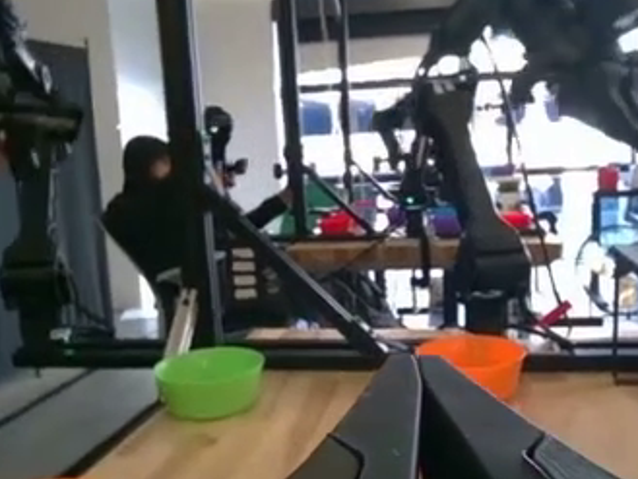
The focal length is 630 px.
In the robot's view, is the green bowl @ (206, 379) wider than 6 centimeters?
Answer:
Yes
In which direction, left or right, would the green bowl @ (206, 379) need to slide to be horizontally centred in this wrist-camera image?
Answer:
Right
